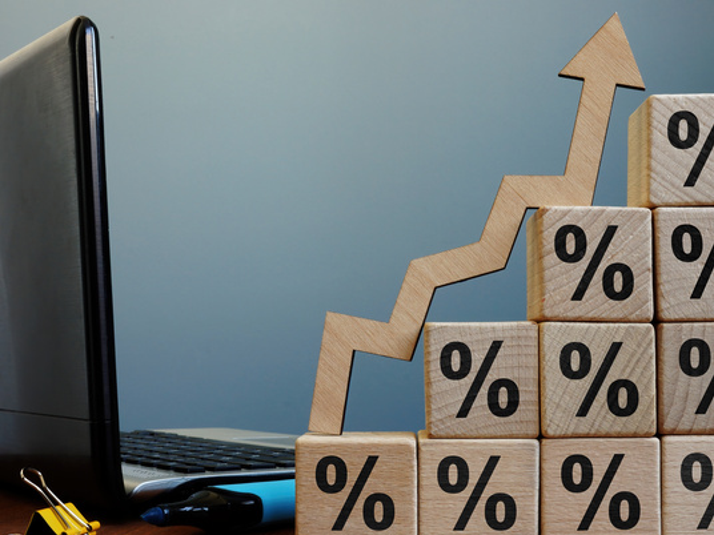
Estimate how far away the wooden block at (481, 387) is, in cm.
43.1
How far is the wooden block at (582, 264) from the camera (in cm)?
43.4
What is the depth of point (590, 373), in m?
0.410
